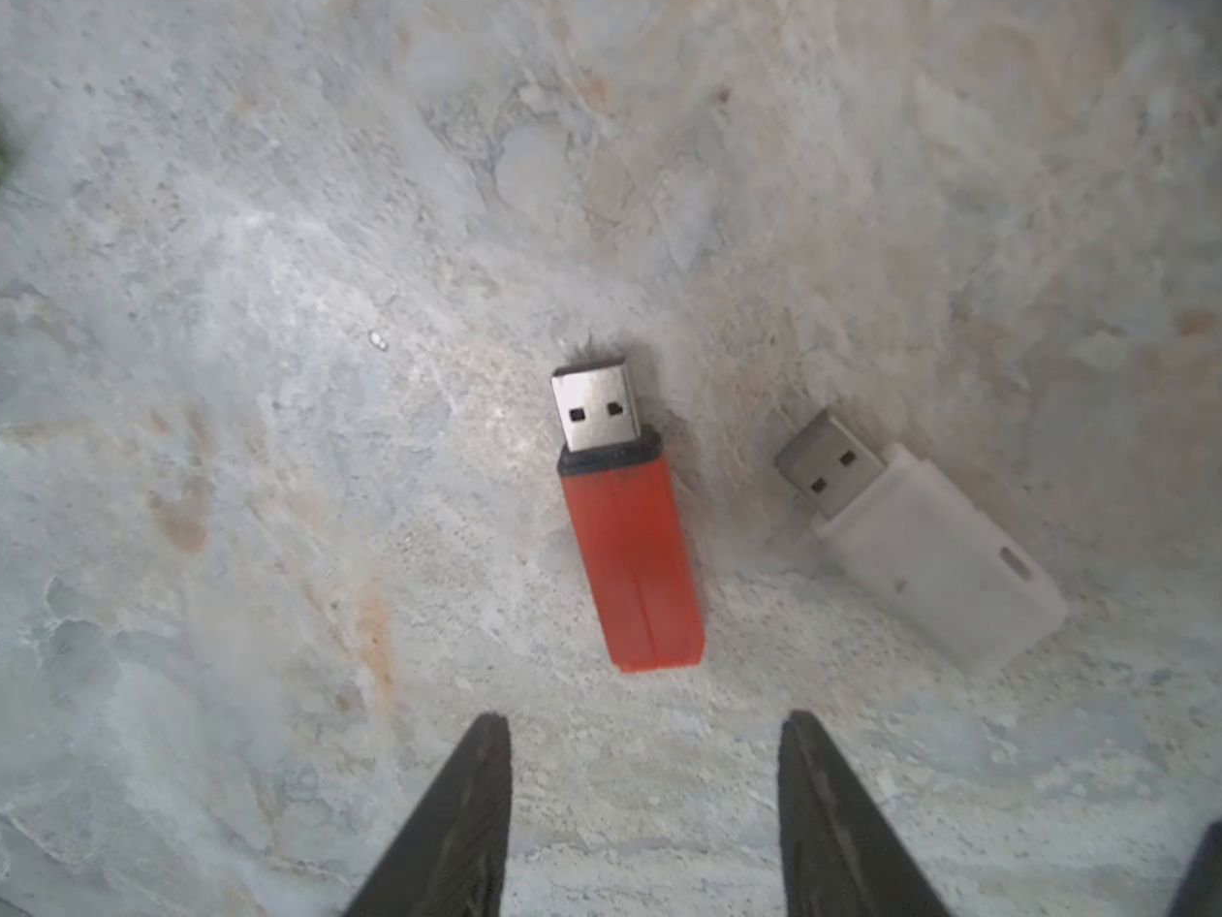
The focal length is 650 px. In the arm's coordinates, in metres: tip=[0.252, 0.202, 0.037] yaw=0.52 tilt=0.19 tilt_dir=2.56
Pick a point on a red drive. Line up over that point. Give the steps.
Red drive: at (630, 548)
Going straight down, the gripper lands at: (658, 636)
Gap right in the picture ≈ -0.005 m
Gap up in the picture ≈ 0.017 m
Picture right, in the arm's axes = (cos(yaw), sin(yaw)) = (cos(0.52), sin(0.52)) = (0.868, 0.497)
Picture up, in the arm's axes = (-sin(yaw), cos(yaw)) = (-0.497, 0.868)
Move = gap right × picture right + gap up × picture up = -0.005 × (0.868, 0.497) + 0.017 × (-0.497, 0.868) = (-0.013, 0.012) m
New position = tip + move = (0.252, 0.202) + (-0.013, 0.012) = (0.239, 0.214) m
Length of the move = √((-0.013)² + 0.012²) = 0.018 m
Already lined up (within 0.02 m)? 0.018 < 0.02, so yes
